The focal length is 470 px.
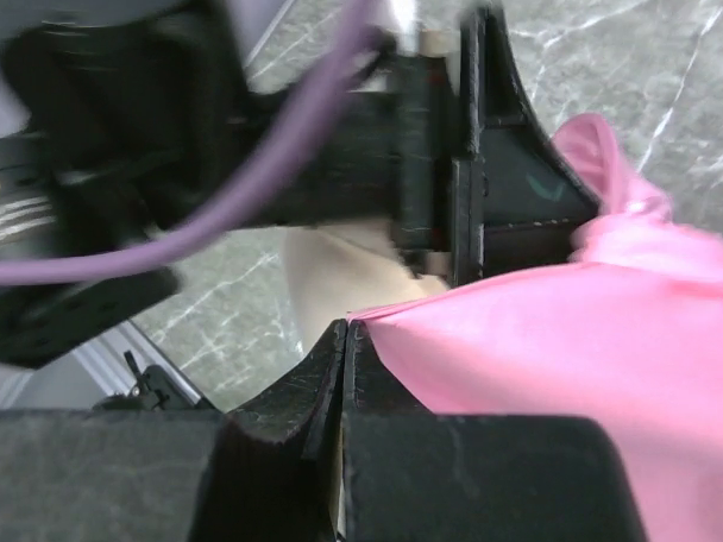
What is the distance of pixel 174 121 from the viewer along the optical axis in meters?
0.140

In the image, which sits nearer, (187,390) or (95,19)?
(95,19)

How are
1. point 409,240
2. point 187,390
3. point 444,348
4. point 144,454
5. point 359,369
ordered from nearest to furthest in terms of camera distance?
point 144,454, point 359,369, point 444,348, point 409,240, point 187,390

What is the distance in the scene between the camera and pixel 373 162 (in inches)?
6.93

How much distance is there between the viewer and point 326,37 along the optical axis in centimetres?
59.1

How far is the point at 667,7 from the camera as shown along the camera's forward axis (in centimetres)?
46.2

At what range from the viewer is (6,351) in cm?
17.1

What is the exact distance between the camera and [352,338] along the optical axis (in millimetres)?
123

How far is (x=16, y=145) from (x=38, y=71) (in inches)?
1.95

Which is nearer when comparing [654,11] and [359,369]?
[359,369]

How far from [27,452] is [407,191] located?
14.9cm

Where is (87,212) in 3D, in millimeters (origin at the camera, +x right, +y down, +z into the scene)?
(-92, -20, 155)

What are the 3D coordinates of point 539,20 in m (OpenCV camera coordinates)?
(0.193, -0.272, 0.503)

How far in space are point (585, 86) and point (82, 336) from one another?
49.7 centimetres

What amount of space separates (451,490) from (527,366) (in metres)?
0.132

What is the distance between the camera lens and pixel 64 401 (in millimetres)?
628

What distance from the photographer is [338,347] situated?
11.7 centimetres

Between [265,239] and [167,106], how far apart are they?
43.7 cm

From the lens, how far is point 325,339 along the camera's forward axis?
124 mm

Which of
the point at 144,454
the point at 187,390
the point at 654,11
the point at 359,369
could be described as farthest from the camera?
the point at 187,390

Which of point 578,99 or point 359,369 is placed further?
point 578,99

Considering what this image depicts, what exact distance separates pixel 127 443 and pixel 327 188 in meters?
0.154

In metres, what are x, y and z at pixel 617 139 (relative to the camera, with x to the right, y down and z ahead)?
(0.253, -0.130, 0.456)
